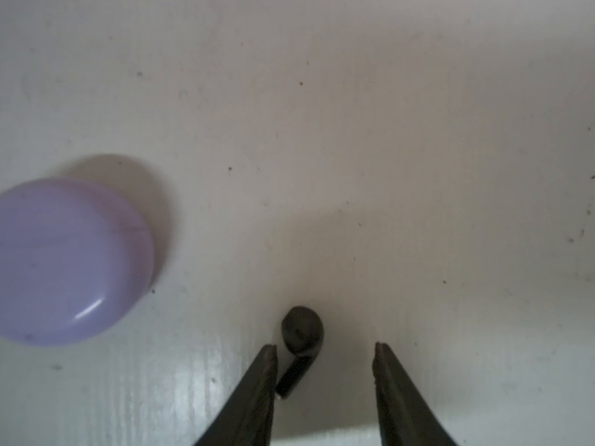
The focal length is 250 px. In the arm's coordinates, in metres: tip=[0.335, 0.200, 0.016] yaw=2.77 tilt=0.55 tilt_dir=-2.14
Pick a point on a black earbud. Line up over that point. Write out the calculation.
Black earbud: at (302, 332)
Where the gripper would land: (321, 351)
Gap right in the image ≈ -0.008 m
Gap up in the image ≈ 0.009 m
Image right, in the arm's axes = (cos(yaw), sin(yaw)) = (cos(2.77), sin(2.77)) = (-0.932, 0.363)
Image up, in the arm's axes = (-sin(yaw), cos(yaw)) = (-0.363, -0.932)
Move = gap right × image right + gap up × image up = -0.008 × (-0.932, 0.363) + 0.009 × (-0.363, -0.932) = (0.004, -0.011) m
Goal = tip + move = (0.335, 0.200) + (0.004, -0.011) = (0.339, 0.189) m
Length of the move = √(0.004² + (-0.011)²) = 0.012 m
Lined up before moving (within 0.02 m)? 0.012 < 0.02, so yes
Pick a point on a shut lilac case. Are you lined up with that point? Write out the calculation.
Shut lilac case: at (53, 262)
Where the gripper would land: (321, 351)
Gap right in the image ≈ -0.081 m
Gap up in the image ≈ 0.036 m
Image right, in the arm's axes = (cos(yaw), sin(yaw)) = (cos(2.77), sin(2.77)) = (-0.932, 0.363)
Image up, in the arm's axes = (-sin(yaw), cos(yaw)) = (-0.363, -0.932)
Move = gap right × image right + gap up × image up = -0.081 × (-0.932, 0.363) + 0.036 × (-0.363, -0.932) = (0.062, -0.063) m
Goal = tip + move = (0.335, 0.200) + (0.062, -0.063) = (0.397, 0.137) m
Length of the move = √(0.062² + (-0.063)²) = 0.088 m
Lined up (within 0.02 m)? 0.088 ≥ 0.02, so no
